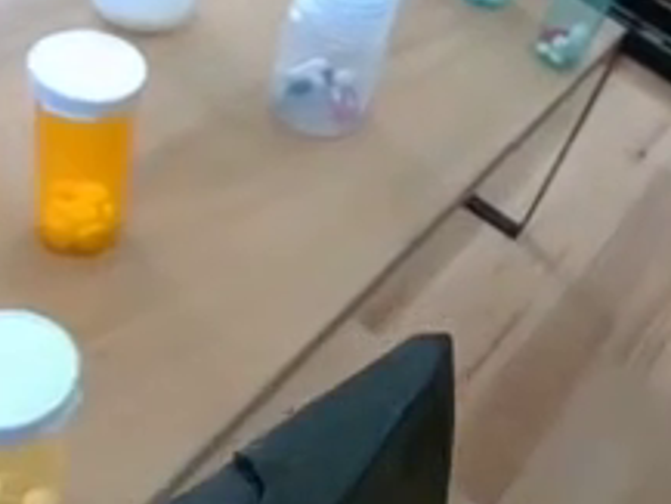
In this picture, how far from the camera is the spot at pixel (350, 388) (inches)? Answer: Approximately 3.6 inches
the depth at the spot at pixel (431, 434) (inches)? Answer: Approximately 3.6 inches
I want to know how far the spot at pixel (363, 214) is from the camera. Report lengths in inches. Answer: Approximately 13.1 inches
